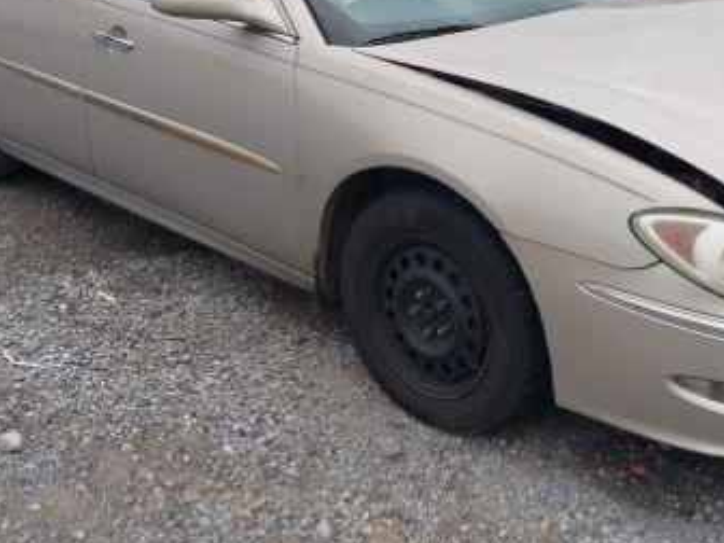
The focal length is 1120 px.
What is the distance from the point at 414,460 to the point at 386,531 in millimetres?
297

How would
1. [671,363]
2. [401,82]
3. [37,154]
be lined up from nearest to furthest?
[671,363] < [401,82] < [37,154]

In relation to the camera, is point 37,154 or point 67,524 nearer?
point 67,524

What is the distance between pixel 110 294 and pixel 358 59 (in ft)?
4.93

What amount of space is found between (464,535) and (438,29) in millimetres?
1532

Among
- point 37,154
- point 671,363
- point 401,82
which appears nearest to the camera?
point 671,363

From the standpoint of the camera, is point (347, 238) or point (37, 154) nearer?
point (347, 238)

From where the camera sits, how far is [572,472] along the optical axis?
3.06 metres

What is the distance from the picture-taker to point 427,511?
9.64ft

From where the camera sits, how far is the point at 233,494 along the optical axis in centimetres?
303

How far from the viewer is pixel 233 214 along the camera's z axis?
12.1 ft

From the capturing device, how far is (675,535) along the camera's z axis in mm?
2818

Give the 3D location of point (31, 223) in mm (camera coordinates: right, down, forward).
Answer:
(-1404, -212, 4856)

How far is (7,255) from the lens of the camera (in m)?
4.55

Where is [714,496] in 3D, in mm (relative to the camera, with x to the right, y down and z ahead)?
(931, 594, 2954)

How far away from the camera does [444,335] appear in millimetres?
3144

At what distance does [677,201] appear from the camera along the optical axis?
257 centimetres

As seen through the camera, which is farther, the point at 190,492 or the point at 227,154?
the point at 227,154

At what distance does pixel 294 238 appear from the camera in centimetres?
349

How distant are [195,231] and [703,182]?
6.31ft

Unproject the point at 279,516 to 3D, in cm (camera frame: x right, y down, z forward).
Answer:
(-21, 62, 295)

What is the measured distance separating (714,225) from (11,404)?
7.05ft

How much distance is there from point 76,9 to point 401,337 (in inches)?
72.5
